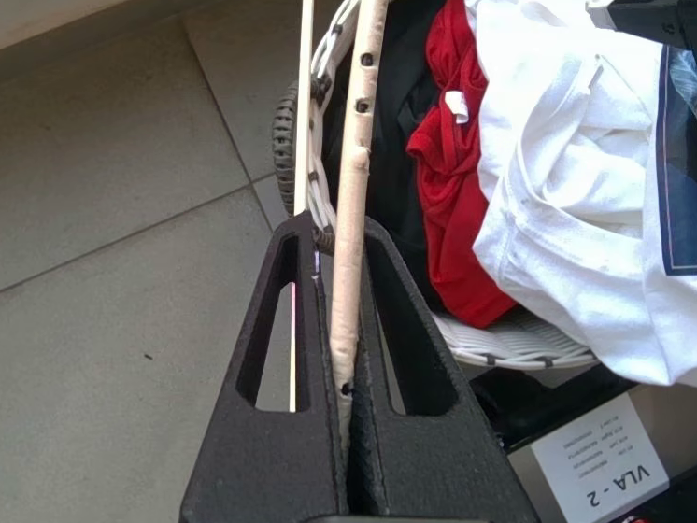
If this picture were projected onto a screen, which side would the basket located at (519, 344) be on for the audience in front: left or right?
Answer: right
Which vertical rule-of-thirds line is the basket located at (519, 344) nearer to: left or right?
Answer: right
